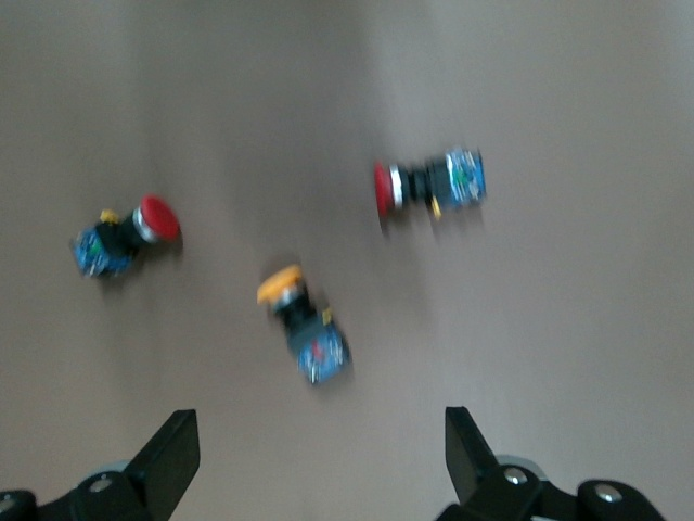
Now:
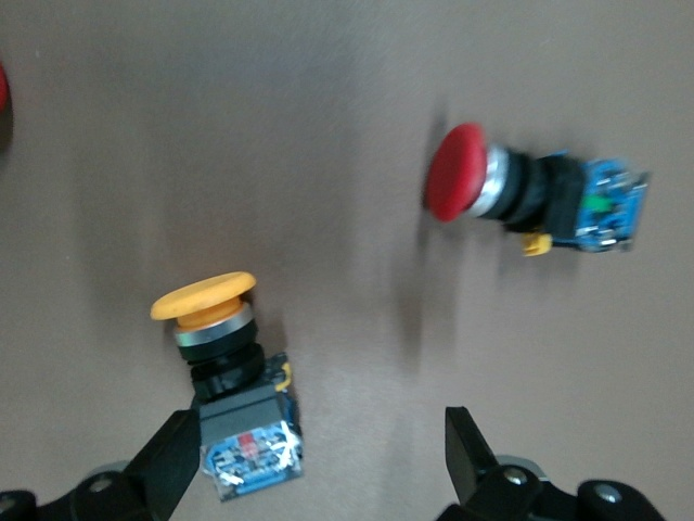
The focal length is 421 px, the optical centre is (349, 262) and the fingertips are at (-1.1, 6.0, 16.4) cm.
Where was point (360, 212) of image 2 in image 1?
[348, 225]
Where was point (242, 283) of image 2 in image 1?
[293, 270]
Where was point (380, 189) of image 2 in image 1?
[354, 211]
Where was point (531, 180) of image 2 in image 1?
[417, 181]
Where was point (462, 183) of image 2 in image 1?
[382, 195]
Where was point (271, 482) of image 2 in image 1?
[334, 374]
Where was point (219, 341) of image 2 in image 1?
[291, 302]
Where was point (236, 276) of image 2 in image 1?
[290, 266]
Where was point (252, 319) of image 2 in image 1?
[303, 287]
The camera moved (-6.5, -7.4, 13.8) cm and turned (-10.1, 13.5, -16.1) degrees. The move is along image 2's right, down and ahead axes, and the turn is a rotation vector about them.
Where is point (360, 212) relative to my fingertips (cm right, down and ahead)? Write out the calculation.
Same point in image 1: (348, 225)
Lens distortion: small
Corrected for the turn = (348, 225) rotated by (10.1, -13.5, 16.1) degrees = (268, 134)
Parallax in x = 268 - 360 = -92 px
Pixels from centre = 268 - 349 = -81 px
Depth = (focal length * move right - pixels from centre * move ahead) / parallax = (421 * (-6.5) - (-81) * 13.8) / (-92) = (-2736.5 - (-1117.8)) / (-92) = -1618.7 / (-92) = 17.6 cm
Right of the camera = (x - centre x) * depth / focal length = (360 - 349) * 17.6 / 421 = 0.5 cm
Down from the camera = (y - centre y) * depth / focal length = (212 - 262) * 17.6 / 421 = -2.1 cm
Offset = (right, down, depth) - fingertips = (0.5, -2.1, 17.6) - (-1.1, 6.0, 16.4) = (1.6, -8.1, 1.2) cm
Between the fingers? no
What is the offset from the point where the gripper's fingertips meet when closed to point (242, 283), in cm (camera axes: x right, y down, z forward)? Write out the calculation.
Same point in image 1: (293, 270)
Lens distortion: small
Corrected for the turn = (293, 270) rotated by (10.1, -13.5, 16.1) degrees = (197, 162)
Parallax in y = 162 - 283 = -121 px
Pixels from centre = 162 - 262 = -100 px
Depth = (focal length * move down - pixels from centre * move ahead) / parallax = (421 * (-7.4) - (-100) * 13.8) / (-121) = (-3115.4 - (-1380)) / (-121) = -1735.4 / (-121) = 14.3 cm
Right of the camera = (x - centre x) * depth / focal length = (242 - 349) * 14.3 / 421 = -3.6 cm
Down from the camera = (y - centre y) * depth / focal length = (283 - 262) * 14.3 / 421 = 0.7 cm
Offset = (right, down, depth) - fingertips = (-3.6, 0.7, 14.3) - (-1.1, 6.0, 16.4) = (-2.5, -5.3, -2.1) cm
Between the fingers? no
